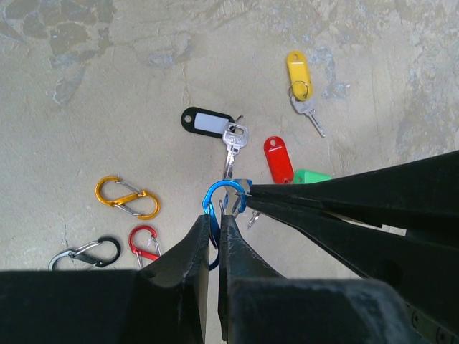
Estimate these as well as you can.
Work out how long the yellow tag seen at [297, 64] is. 5.0 centimeters
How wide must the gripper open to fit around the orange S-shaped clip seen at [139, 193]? 2.0 centimeters
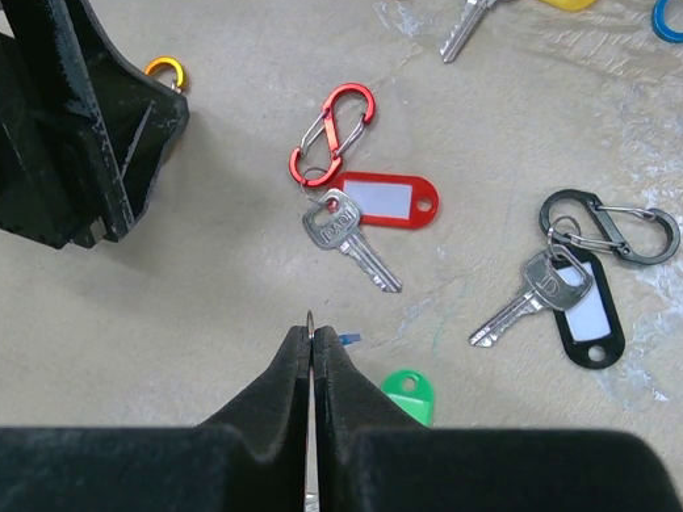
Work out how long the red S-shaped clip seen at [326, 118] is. 5.1 centimeters
